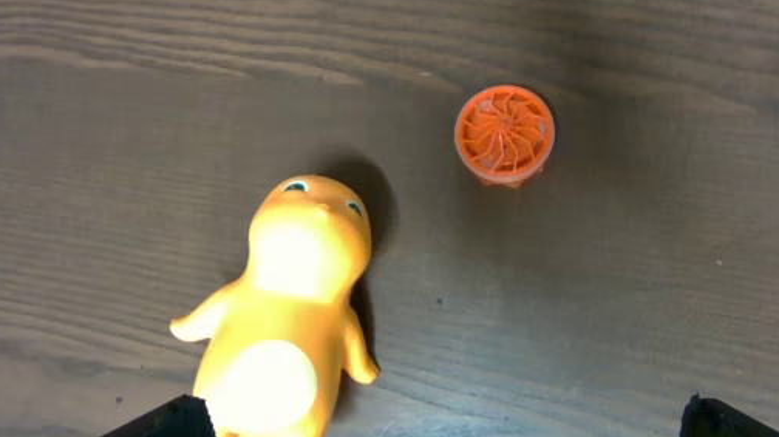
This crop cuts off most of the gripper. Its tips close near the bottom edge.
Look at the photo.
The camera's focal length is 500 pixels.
Aligning the TCP with the yellow toy requires a shift to the left.
Measured from the camera, the yellow toy is 23 centimetres away.
